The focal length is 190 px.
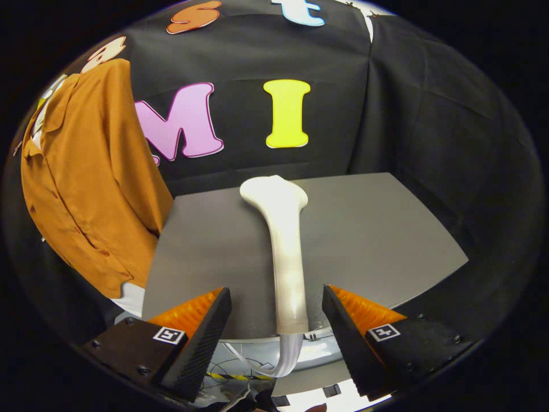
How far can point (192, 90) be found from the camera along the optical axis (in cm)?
46.5

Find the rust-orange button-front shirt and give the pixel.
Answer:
(90,177)

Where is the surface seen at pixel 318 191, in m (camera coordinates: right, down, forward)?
(0.093, -0.034, 0.385)

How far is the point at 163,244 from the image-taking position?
0.912ft

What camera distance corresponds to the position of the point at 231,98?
52.7 centimetres

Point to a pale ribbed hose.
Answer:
[289,357]

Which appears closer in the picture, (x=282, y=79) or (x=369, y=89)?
(x=282, y=79)

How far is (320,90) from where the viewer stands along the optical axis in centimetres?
56.5

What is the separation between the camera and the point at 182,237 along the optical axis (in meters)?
0.292

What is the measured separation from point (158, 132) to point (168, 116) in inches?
3.09

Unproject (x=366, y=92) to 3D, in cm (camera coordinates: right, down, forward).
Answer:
(38.7, -56.2, 58.7)

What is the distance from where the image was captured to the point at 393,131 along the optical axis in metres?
0.579

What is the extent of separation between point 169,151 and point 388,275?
765mm

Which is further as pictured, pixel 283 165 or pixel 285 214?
pixel 283 165

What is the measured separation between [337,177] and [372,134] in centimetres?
47.3

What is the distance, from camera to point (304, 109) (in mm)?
615

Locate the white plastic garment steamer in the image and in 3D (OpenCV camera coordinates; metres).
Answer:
[284, 246], at (0.012, 0.055, 0.214)

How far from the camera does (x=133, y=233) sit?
0.834ft

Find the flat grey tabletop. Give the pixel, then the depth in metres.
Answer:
[381,240], 0.266 metres

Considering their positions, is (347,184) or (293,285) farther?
(347,184)

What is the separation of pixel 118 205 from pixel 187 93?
1.641 ft
